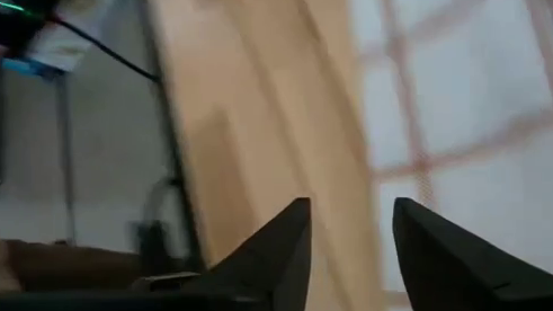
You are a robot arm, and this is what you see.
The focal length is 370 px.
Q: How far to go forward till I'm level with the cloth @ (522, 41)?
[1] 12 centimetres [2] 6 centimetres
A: 2
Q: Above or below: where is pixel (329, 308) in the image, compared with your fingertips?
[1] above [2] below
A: 2
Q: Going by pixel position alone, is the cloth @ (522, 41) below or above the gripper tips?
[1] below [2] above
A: 2
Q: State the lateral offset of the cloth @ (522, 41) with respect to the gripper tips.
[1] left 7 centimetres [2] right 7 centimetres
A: 2
